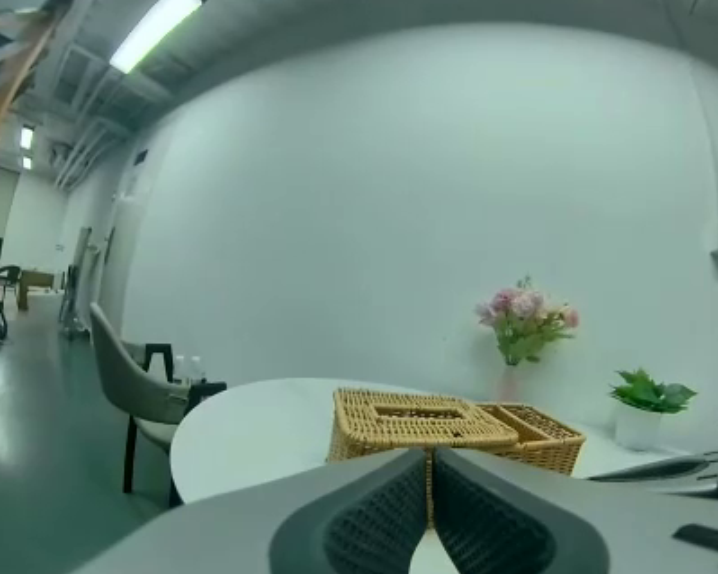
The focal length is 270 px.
Let me check the distance from the box at (448, 421) to pixel (612, 405). Report lengths in inches.
23.9 in.
How far from the camera would you say pixel (385, 161) is? Report lengths in inches.
36.2 in.
camera to the box at (448, 421) distance pls
Report lengths in inches.
9.9 in.
Find the depth of pixel (612, 405). Report lengths in inches.
18.2 in.
between pixel (573, 411) and pixel (243, 170) which is further from camera
Pixel (243, 170).
What's the camera depth reading for pixel (254, 209)? Report lengths in inches.
47.6 in.
Which lies at a shorter distance from the camera: pixel (670, 450) or pixel (252, 198)?
Pixel (670, 450).
Estimate, in the real 3D scene, the distance from pixel (252, 198) to pixel (243, 170). Report lengths in inches.
8.6 in.
